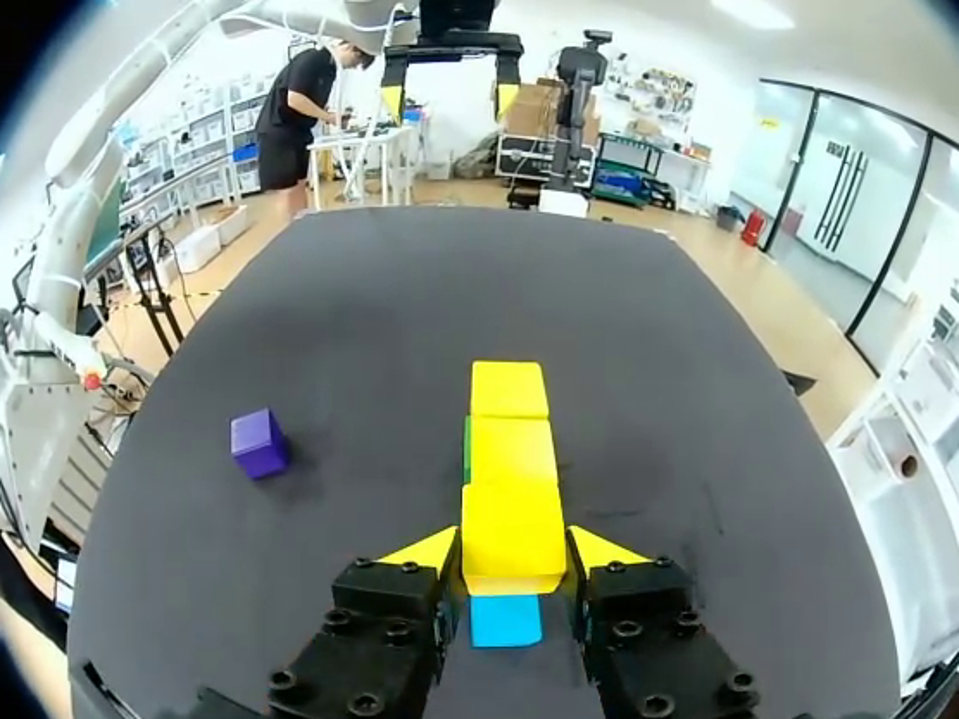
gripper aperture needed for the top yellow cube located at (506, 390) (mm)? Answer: approximately 28mm
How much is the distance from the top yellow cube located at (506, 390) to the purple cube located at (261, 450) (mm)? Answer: approximately 162mm
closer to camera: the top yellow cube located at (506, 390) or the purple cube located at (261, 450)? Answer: the top yellow cube
